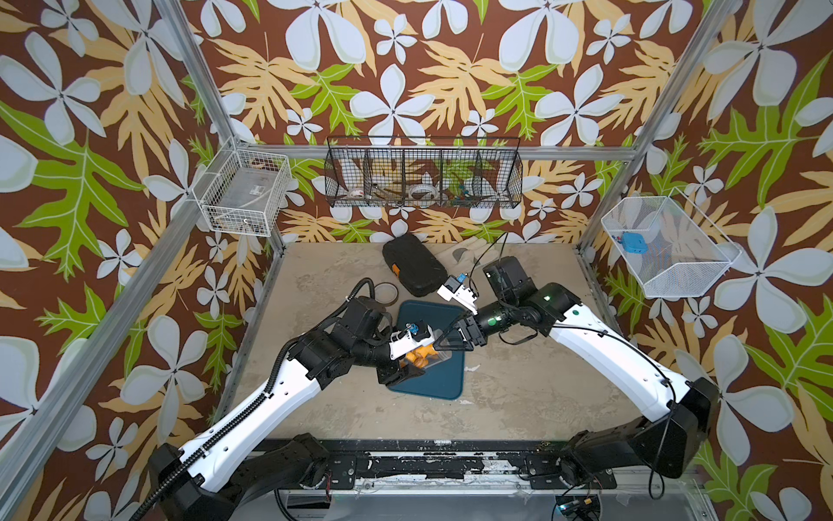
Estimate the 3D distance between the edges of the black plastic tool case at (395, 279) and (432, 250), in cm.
17.3
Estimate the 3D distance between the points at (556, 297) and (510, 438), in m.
0.47
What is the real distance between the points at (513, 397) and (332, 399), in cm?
49.9
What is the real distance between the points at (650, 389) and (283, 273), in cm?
109.8
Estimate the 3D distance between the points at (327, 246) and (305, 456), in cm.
78.2
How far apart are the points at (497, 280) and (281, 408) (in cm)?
41.3
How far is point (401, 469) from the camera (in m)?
0.77
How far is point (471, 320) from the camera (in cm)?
59.9
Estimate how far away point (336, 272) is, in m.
1.16
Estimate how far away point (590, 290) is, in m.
1.13
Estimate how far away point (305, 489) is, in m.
0.72
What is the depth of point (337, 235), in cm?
124.8
